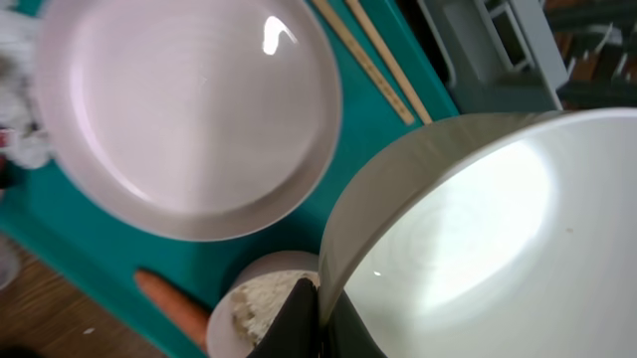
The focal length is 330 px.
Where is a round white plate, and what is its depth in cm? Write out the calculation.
Location: (189, 85)
Edge pixels: (44, 120), (339, 120)
Size in the image = 339 - 44 = 295 px
Physical size ≈ 18.4 cm
Depth = focal length · physical size / size in the image = 330 · 18.4 / 295 = 20.6 cm
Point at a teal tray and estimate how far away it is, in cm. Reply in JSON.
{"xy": [96, 249], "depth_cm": 25.0}
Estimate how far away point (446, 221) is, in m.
0.13
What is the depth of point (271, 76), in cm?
21.6
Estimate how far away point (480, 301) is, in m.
0.13
